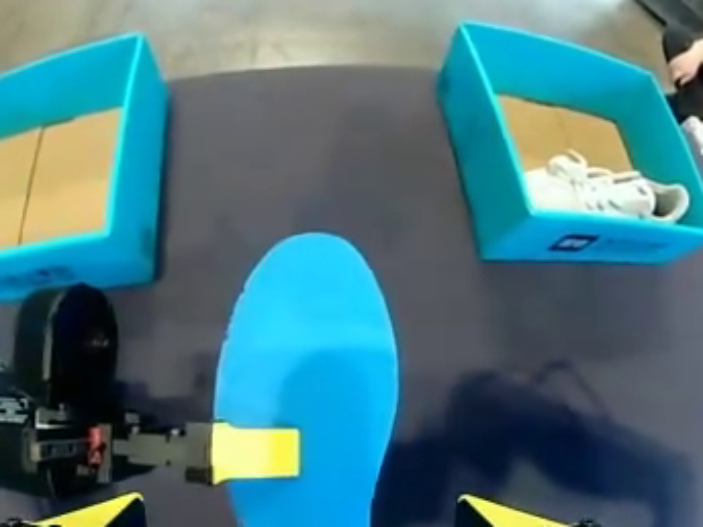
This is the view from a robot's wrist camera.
Question: From the camera's point of view, how much farther is the surface at (182, 27) than the surface at (626, 517) in millimetres?
Answer: 1247 mm

Question: Please determine how far apart the surface at (626, 517) and the insole at (315, 438) are. In millimetres, please.
Answer: 564 mm

Question: quick check: the insole at (315, 438) or the surface at (117, 193) closer to cam?
Answer: The insole at (315, 438)

Question: I'm wondering how far the surface at (381, 399) is from the surface at (182, 27). In millimetres, please.
Answer: 2065 mm

Question: Need to know the nearer one: the surface at (381, 399) or the surface at (632, 338).
Answer: The surface at (381, 399)

Question: Tell me the distance from the viewpoint to the surface at (464, 436). In millimetres, please.
Answer: 465 mm

Question: distance from the surface at (632, 338) to the surface at (464, 436) in millimetres?
Answer: 314 mm

